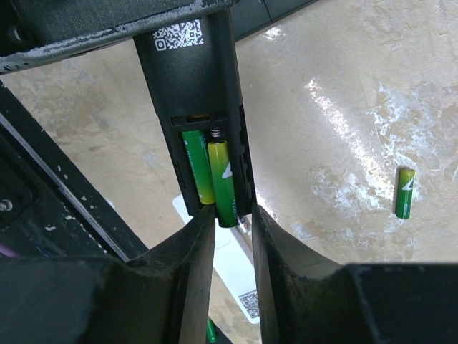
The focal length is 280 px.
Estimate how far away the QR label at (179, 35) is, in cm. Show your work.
Actual size: about 1.8 cm
Edge pixels: (155, 40), (201, 31)
Size in pixels = sqrt((201 - 155)^2 + (40 - 31)^2) = 47 px
Distance = focal length * actual size / size in pixels = 280 * 1.8 / 47 = 10.7 cm
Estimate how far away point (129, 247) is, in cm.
30.4
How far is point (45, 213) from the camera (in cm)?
30.2
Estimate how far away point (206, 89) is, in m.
0.114
